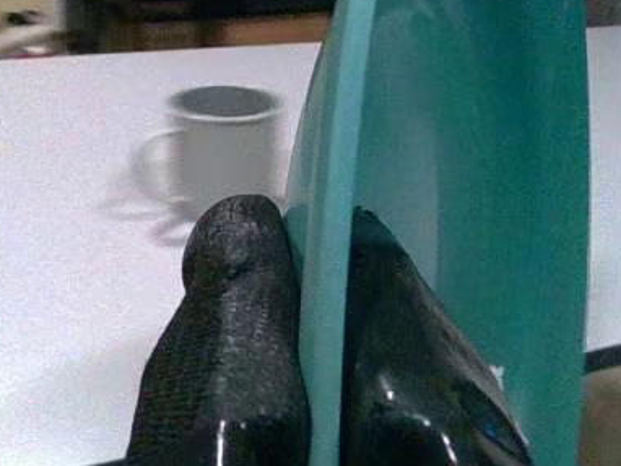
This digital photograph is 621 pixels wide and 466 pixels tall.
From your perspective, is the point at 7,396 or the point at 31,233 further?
the point at 31,233

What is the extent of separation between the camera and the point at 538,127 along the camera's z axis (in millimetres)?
196

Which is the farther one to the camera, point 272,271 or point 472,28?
point 472,28

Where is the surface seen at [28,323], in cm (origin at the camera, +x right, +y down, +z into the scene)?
(-15.7, 5.1, 36.0)

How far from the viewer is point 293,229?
8.2cm

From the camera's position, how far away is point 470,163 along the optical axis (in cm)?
18.1

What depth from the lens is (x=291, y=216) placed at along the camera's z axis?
0.085m

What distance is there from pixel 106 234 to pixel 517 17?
1.112 ft

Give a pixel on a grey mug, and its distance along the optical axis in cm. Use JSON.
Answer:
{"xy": [212, 143], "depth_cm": 43.8}

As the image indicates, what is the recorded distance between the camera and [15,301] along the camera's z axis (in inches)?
14.82

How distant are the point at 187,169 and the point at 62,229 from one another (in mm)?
97

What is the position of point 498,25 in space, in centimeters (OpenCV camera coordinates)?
(4.8, -5.3, 17.1)

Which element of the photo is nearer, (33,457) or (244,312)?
(244,312)

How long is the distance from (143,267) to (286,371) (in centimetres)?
36.9

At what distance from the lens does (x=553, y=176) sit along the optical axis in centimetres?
20.2

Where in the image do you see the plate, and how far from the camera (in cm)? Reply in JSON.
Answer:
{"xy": [462, 120], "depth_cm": 17.4}

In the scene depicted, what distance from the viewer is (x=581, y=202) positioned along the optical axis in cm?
20.6

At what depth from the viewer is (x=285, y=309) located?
0.068 m
